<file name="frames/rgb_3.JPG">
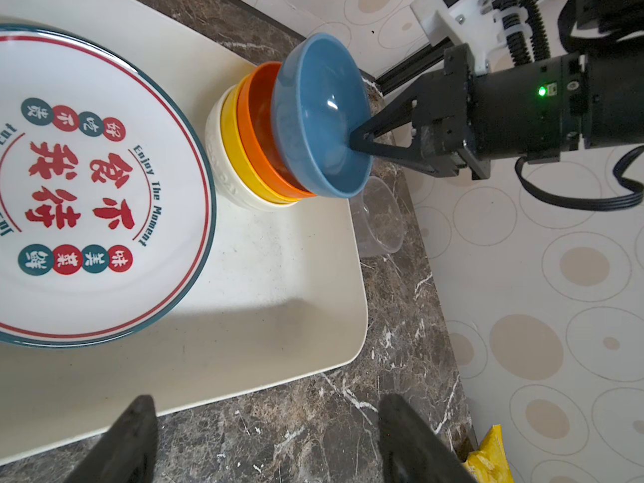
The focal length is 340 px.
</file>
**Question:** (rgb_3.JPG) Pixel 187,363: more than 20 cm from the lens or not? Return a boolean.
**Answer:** True

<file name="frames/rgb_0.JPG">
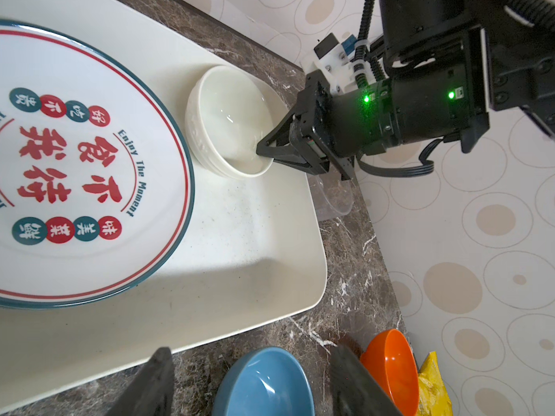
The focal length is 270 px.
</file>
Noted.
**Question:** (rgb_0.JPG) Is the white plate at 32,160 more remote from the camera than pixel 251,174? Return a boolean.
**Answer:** False

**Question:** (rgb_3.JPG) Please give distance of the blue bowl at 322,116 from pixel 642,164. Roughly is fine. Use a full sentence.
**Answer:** The distance separating the blue bowl at 322,116 and pixel 642,164 is roughly 53 cm.

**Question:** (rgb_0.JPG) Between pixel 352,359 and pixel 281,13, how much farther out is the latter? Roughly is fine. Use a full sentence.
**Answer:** Seen from the camera, pixel 281,13 lies further off than pixel 352,359 by about 43 cm.

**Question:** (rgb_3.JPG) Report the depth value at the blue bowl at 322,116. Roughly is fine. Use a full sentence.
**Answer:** The camera sees the blue bowl at 322,116 at a depth of 30 cm.

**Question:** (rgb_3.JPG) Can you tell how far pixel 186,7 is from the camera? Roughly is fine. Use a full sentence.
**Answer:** Pixel 186,7 has a depth from the camera of 35 cm.

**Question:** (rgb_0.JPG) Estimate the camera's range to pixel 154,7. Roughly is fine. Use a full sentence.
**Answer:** The distance between the camera and pixel 154,7 comes out to 34 cm.

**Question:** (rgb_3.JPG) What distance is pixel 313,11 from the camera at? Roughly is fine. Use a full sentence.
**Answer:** Measured from the camera, pixel 313,11 is 53 cm away.

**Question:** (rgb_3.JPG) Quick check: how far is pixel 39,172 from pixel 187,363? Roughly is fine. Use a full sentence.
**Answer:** Measured point to point, pixel 39,172 and pixel 187,363 are 17 cm apart.

